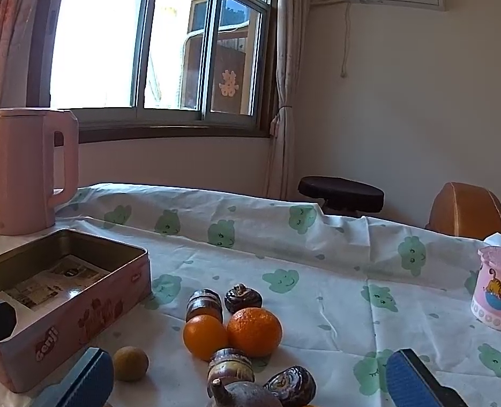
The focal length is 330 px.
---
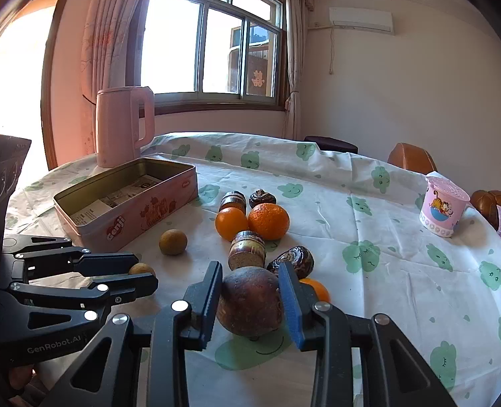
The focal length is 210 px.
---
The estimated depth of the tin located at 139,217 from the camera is 21.8 centimetres.
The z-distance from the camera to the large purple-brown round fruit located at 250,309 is 10.4 centimetres.
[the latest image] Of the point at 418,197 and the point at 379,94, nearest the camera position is the point at 418,197.
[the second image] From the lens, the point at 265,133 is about 215.6 centimetres away.
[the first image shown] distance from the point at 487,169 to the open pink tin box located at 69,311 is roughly 261.1 centimetres
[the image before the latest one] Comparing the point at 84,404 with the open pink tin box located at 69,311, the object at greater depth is the open pink tin box located at 69,311.
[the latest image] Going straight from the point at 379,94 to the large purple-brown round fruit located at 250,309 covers 259.2 centimetres.
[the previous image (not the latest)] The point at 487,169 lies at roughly 197.6 centimetres from the camera.
